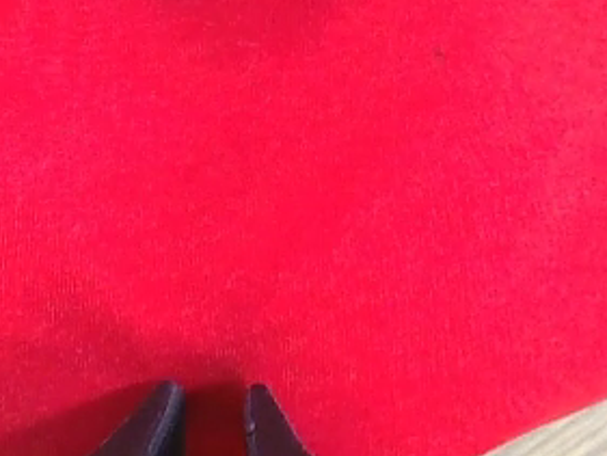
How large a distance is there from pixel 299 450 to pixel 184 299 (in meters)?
0.05

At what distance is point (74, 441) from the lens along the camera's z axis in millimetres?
142

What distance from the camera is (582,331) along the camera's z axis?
185 mm

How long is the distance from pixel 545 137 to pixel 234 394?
0.08 meters

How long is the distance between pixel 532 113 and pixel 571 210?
23 millimetres

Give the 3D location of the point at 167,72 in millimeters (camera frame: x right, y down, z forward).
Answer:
(-23, -25, 140)

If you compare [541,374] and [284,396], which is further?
[541,374]

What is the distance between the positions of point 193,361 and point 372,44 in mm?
65

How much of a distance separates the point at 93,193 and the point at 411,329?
0.07 metres

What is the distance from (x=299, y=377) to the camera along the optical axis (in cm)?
15.8

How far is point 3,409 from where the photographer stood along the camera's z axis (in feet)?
0.44

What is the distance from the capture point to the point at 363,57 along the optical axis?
0.508 ft

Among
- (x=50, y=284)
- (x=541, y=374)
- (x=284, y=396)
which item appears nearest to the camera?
(x=50, y=284)

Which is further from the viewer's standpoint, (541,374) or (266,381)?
(541,374)

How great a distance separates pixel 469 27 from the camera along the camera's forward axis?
16.3 cm

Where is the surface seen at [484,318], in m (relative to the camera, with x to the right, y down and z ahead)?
(0.036, 0.019, 0.173)

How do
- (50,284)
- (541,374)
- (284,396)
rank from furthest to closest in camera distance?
(541,374) → (284,396) → (50,284)

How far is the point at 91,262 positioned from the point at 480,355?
3.24 inches

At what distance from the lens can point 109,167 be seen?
138 mm

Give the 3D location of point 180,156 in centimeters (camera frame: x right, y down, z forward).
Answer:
(-2.1, -1.2, 14.3)

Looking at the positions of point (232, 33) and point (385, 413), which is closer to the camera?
point (232, 33)

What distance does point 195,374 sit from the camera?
0.492 ft

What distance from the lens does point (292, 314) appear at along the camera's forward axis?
0.16 metres
